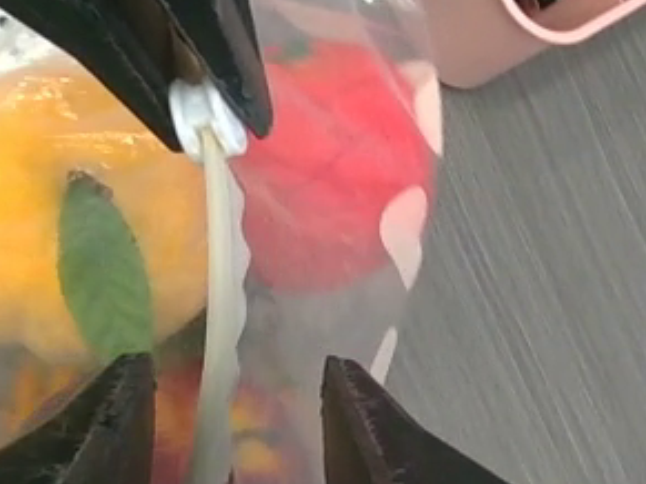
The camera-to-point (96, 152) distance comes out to 7 inches.
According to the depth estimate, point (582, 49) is 19 inches from the camera.
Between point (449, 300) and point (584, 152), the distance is 5 inches.
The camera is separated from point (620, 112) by 19 inches.
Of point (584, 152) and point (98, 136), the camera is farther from point (584, 152).
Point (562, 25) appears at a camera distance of 16 inches.
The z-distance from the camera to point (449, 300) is 17 inches.
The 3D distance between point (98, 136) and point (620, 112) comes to 15 inches.
